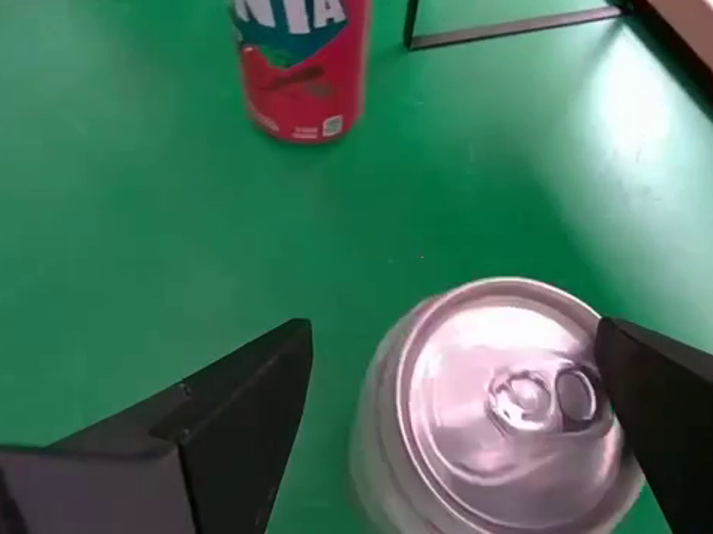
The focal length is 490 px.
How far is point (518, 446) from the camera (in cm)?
10.0
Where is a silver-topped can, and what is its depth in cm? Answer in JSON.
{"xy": [491, 453], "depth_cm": 9.9}
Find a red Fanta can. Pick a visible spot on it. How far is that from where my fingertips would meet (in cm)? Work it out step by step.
Where the fingertips would meet: pixel (467, 342), depth ≈ 10.9 cm
Red Fanta can: pixel (300, 30), depth ≈ 20.2 cm
Ahead = object depth - fingertip depth = 20.2 - 10.9 = 9.3 cm
Right of the fingertips ≈ -6.0 cm
Down from the fingertips ≈ -11.4 cm
Straight-line distance = √(ahead² + right² + down²) = √(9.3² + (-6.0)² + (-11.4)²) = 15.9 cm
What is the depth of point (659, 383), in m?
0.085
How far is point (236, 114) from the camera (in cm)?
27.4
